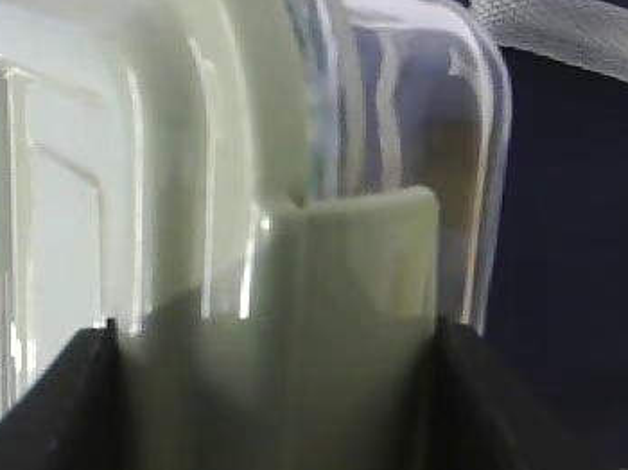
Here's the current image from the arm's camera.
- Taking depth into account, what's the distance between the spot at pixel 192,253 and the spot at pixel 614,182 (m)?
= 0.132
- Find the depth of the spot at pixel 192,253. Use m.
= 0.100
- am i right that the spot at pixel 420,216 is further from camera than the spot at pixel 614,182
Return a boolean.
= False
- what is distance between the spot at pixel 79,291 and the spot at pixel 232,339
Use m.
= 0.038
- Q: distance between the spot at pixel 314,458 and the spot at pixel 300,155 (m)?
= 0.034
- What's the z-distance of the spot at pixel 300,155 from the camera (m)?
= 0.093
